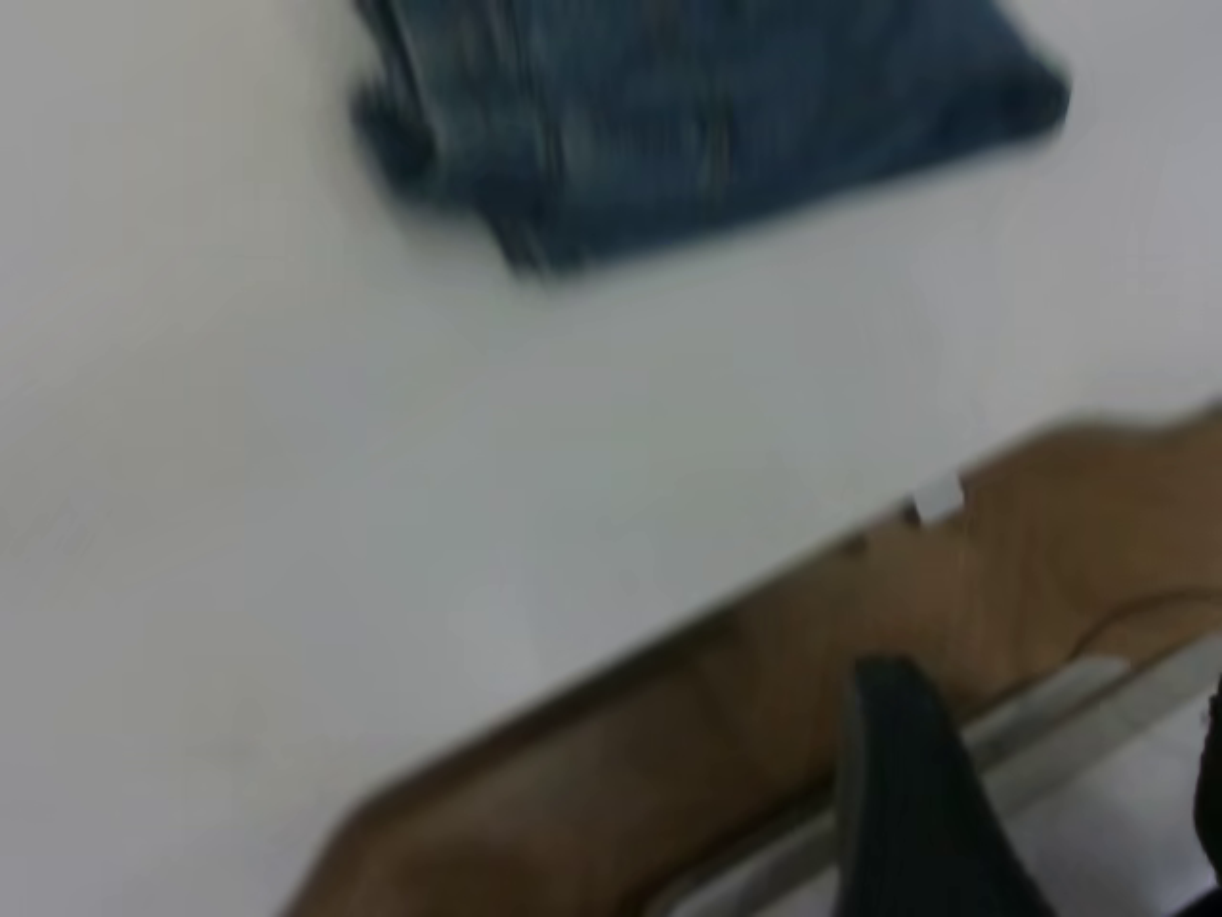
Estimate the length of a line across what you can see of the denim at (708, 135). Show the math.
True size ≈ 30.0 cm
Opposite edges: (359, 135), (1035, 135)
Size in pixels = 1035 - 359 = 676 px
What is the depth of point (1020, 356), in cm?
50.1
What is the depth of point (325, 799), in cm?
40.7
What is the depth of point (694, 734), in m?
0.428
